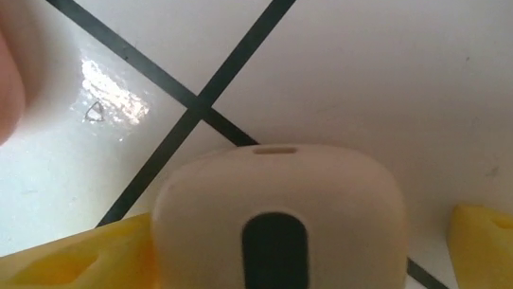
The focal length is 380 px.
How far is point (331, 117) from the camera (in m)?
0.087
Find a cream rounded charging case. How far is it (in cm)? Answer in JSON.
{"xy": [293, 228], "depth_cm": 7.0}
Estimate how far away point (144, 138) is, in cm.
8.9
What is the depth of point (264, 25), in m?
0.082
